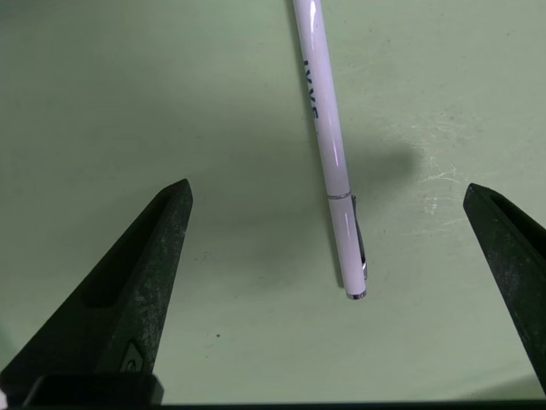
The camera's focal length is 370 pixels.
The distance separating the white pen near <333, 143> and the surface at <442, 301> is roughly nine centimetres.
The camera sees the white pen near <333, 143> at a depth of fourteen centimetres.
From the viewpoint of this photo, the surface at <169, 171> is fourteen centimetres away.
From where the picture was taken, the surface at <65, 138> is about fourteen centimetres away.
